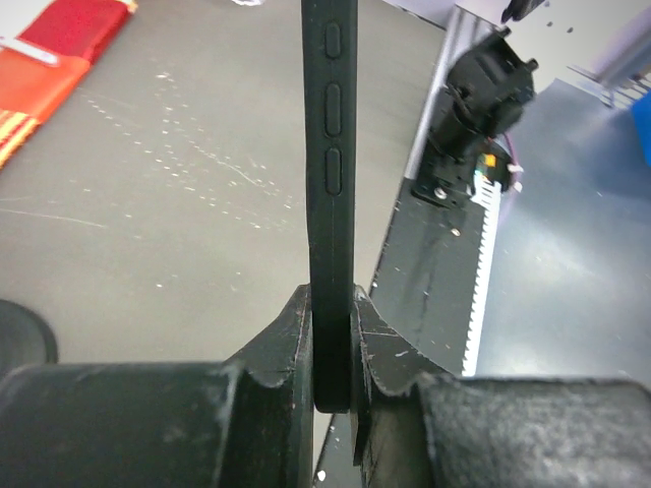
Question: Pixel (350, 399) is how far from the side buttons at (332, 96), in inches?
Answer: approx 3.2 in

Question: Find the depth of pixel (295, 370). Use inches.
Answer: That's 2.9 in.

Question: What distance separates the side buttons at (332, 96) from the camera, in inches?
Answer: Around 3.4 in.

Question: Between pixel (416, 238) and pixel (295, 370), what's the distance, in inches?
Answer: approx 15.7 in

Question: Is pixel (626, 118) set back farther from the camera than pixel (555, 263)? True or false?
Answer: true

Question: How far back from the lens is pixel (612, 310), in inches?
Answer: Roughly 19.3 in from the viewpoint.

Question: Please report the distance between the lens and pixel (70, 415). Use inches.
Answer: 1.3 in, roughly.

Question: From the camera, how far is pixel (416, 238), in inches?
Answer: It's roughly 18.0 in from the lens.

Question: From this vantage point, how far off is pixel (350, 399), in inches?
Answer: 4.5 in or so.

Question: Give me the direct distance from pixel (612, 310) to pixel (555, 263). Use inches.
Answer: I'd say 3.6 in.

